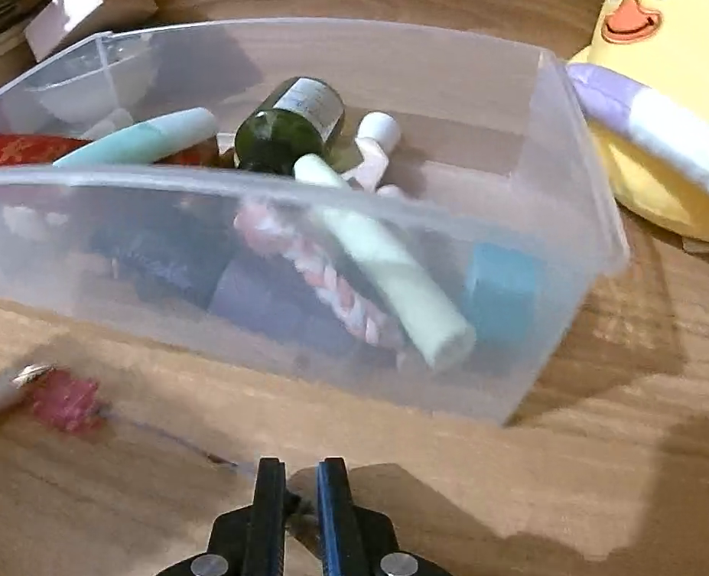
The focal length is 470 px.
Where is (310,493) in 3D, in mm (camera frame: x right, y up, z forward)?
(-11, -57, 122)

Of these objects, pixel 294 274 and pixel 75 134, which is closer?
pixel 294 274

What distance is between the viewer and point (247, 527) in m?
0.08

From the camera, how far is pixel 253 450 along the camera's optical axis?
131mm

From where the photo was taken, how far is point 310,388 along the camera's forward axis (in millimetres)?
148

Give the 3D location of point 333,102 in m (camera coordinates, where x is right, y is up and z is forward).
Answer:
(-0.008, 0.091, 0.217)

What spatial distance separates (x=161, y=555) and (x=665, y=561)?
0.495ft

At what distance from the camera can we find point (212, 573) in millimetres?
68

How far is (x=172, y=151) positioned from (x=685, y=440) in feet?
0.74

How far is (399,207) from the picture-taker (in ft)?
0.30

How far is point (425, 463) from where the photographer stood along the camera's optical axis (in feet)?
0.43

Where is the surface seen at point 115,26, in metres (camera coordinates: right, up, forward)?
(-0.163, 0.200, 0.276)

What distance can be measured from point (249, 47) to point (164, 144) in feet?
0.29

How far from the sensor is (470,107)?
22.3 centimetres

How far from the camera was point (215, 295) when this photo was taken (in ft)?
0.42

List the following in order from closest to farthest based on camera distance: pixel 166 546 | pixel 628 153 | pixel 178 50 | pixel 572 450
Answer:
pixel 166 546
pixel 572 450
pixel 628 153
pixel 178 50

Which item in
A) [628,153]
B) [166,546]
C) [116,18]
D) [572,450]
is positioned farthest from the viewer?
[116,18]

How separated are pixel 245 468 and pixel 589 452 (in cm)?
10.8

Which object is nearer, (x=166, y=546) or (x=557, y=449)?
(x=166, y=546)

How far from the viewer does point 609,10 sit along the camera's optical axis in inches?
7.36

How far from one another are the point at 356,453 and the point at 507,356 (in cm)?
5.2

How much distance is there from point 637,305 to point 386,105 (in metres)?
0.15
